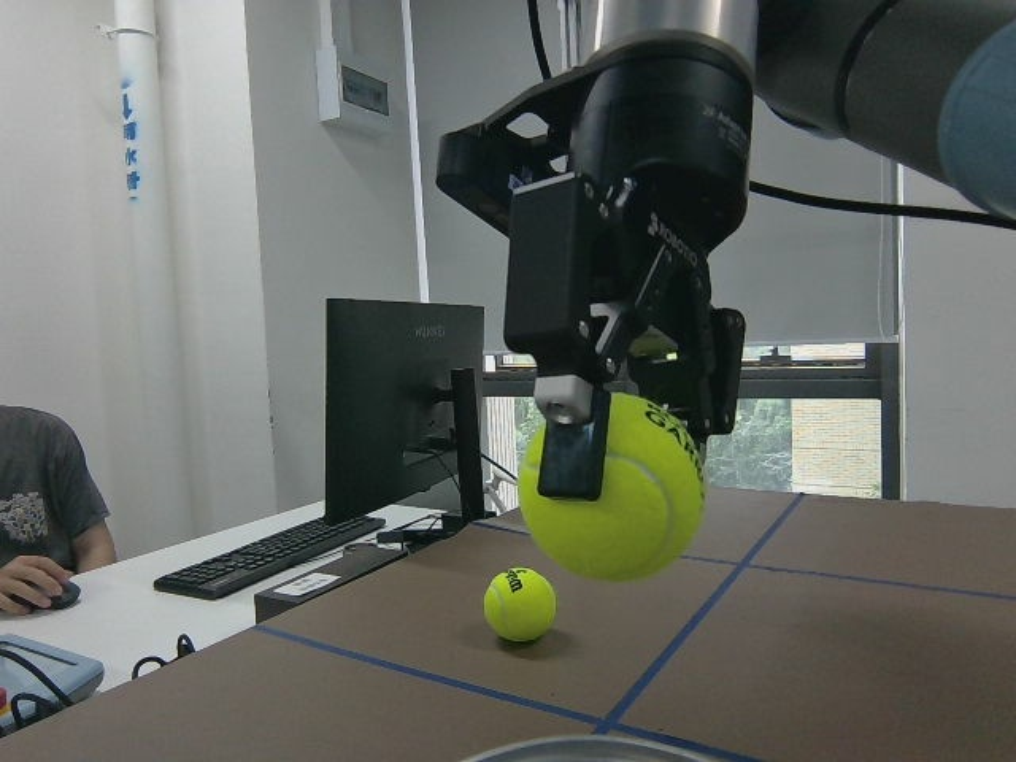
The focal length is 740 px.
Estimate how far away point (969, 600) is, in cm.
74.7
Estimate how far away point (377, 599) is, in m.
0.822
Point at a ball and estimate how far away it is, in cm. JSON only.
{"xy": [629, 532], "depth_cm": 29.1}
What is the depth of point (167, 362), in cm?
240.4
